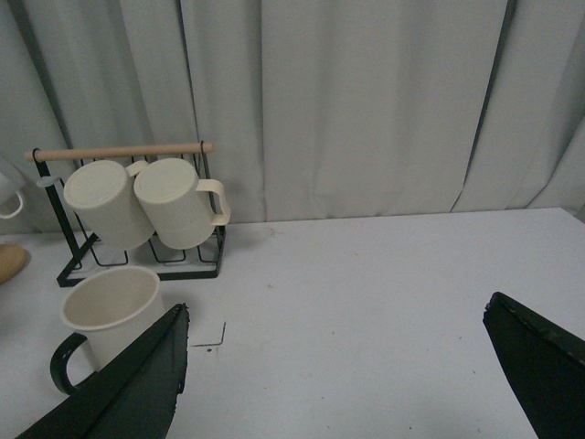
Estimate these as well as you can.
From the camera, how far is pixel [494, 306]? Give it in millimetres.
Roughly 97 millimetres.
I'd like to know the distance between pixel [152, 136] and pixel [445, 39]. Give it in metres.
Roughly 0.431 metres.
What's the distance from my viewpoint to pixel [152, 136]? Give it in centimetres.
Roughly 54.3 centimetres.
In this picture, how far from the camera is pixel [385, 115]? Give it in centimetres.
Roughly 53.0 centimetres.
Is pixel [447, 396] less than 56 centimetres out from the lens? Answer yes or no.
Yes.
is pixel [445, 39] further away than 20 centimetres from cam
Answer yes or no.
Yes.
